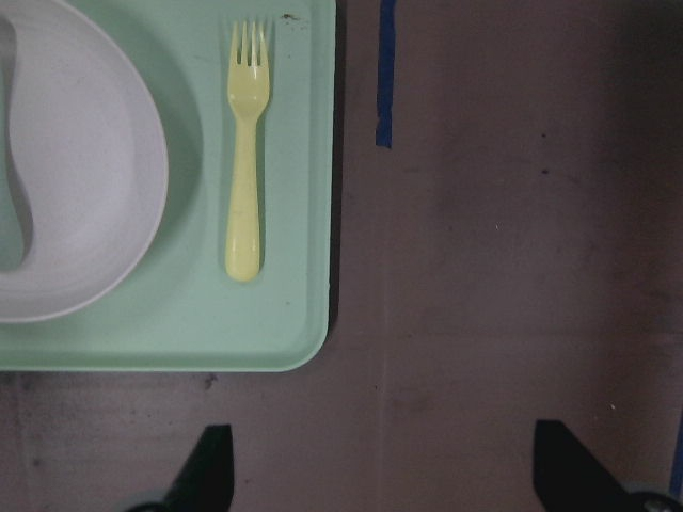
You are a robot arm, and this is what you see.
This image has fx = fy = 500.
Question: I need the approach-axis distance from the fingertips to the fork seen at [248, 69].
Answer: approximately 6.4 inches

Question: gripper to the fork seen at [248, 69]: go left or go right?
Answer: left

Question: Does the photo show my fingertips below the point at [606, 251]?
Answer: yes

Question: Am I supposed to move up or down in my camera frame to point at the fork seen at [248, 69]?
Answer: up

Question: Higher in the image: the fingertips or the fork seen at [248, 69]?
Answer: the fork seen at [248, 69]

